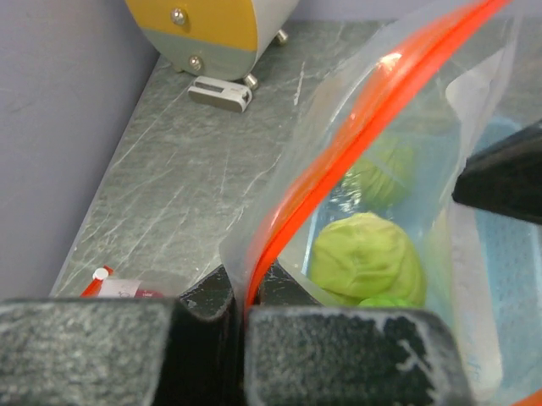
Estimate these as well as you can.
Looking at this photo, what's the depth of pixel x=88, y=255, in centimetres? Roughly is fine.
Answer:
The camera is 45 centimetres from pixel x=88, y=255.
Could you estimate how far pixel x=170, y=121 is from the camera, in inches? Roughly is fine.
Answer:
22 inches.
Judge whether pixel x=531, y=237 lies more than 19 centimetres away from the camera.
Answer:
Yes
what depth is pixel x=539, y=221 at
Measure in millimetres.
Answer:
Roughly 103 millimetres from the viewpoint.
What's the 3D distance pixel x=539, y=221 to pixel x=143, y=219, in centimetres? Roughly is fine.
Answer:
I get 45 centimetres.
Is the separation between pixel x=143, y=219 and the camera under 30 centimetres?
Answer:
No
